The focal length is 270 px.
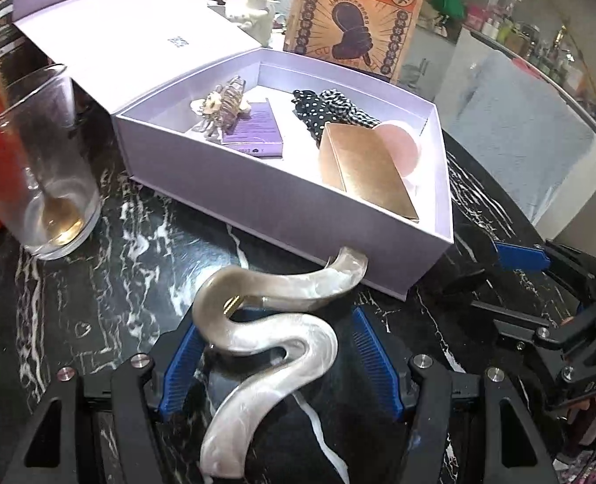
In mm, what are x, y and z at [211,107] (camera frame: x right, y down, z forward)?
(-69, -110, 192)

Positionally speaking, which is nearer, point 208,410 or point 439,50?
point 208,410

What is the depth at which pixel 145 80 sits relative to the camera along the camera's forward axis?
159 millimetres

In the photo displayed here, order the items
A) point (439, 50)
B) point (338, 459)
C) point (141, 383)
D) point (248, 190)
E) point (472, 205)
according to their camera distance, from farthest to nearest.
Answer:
point (439, 50) → point (472, 205) → point (248, 190) → point (338, 459) → point (141, 383)

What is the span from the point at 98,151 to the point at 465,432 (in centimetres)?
37.2

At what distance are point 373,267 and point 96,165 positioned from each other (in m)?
0.241

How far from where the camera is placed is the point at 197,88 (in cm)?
20.5

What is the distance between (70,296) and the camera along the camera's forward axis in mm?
120

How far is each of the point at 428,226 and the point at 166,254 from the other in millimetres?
172

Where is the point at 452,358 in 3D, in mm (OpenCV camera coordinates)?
(101, 75, 143)

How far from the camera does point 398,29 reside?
244 mm

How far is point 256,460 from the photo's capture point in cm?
9.6

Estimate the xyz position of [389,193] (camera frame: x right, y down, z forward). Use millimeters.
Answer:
(56, -29, 156)

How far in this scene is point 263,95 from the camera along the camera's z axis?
11.48 inches

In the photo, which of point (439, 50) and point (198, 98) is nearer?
point (198, 98)

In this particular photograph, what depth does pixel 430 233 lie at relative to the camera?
0.393 feet

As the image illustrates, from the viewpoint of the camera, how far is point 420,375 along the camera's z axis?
6.9cm

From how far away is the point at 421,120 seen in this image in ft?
0.879

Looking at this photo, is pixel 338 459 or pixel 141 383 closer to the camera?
pixel 141 383

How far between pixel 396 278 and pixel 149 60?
0.253 m

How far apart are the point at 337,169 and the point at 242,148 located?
3.28 inches

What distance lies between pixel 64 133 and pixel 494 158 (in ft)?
3.021

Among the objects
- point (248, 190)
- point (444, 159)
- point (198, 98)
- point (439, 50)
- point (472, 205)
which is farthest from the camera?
point (439, 50)
